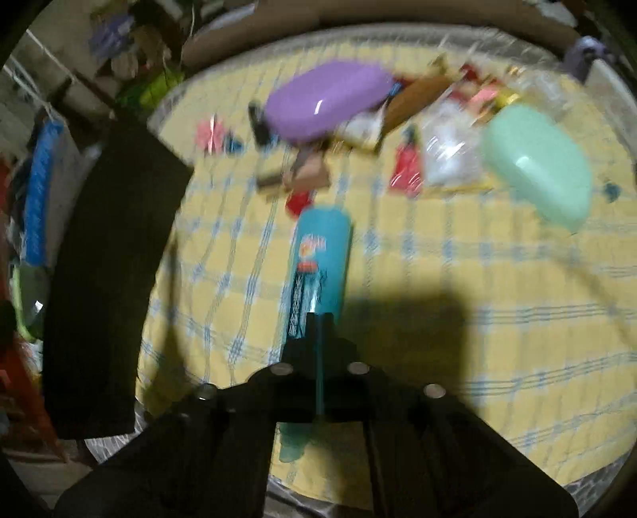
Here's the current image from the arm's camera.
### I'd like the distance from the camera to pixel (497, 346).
Approximately 11.9 cm.

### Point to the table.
(438, 279)

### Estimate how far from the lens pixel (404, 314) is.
Approximately 14.5 cm.

